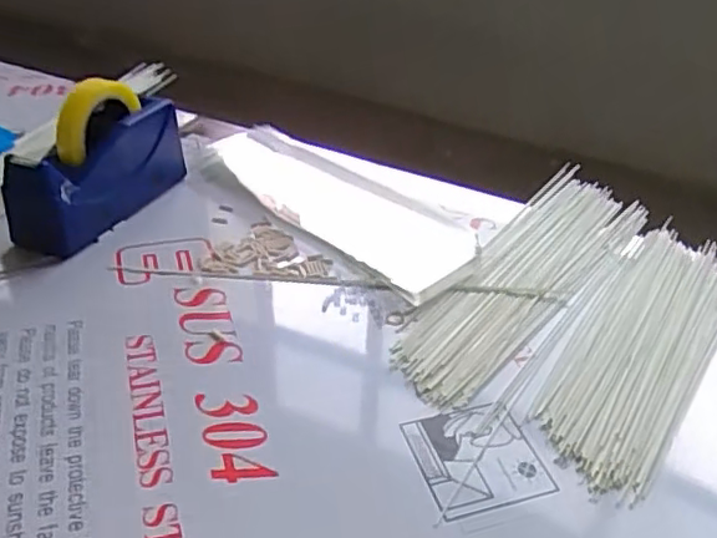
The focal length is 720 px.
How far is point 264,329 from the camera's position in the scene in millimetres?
660

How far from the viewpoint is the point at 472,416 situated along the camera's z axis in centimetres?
57.5

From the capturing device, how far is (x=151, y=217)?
85.2 cm

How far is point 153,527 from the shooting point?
1.604 feet

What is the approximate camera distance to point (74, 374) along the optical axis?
617mm

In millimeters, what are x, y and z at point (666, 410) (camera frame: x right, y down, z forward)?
(254, 116, 580)

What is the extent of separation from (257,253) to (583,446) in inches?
15.30

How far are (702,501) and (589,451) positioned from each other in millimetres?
85

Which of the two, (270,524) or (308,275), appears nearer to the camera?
(270,524)

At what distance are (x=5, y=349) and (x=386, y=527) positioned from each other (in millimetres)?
368

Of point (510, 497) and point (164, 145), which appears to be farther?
point (164, 145)

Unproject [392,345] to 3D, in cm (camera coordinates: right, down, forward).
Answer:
(3.1, 6.8, 64.7)

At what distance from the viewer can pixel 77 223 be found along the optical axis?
29.93 inches

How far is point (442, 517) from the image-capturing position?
0.496 m

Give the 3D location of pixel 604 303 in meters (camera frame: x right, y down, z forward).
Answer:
(0.249, 0.035, 0.717)

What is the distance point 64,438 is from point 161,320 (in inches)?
5.92

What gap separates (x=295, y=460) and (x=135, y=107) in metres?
0.471

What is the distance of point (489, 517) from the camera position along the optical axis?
0.502 metres

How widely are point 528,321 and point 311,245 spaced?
9.75 inches

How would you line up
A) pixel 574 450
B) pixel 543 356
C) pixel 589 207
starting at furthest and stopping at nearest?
pixel 589 207
pixel 543 356
pixel 574 450

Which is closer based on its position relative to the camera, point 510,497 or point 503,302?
point 510,497

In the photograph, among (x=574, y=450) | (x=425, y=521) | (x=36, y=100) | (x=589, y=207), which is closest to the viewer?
(x=425, y=521)

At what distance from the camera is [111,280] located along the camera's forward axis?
2.419ft
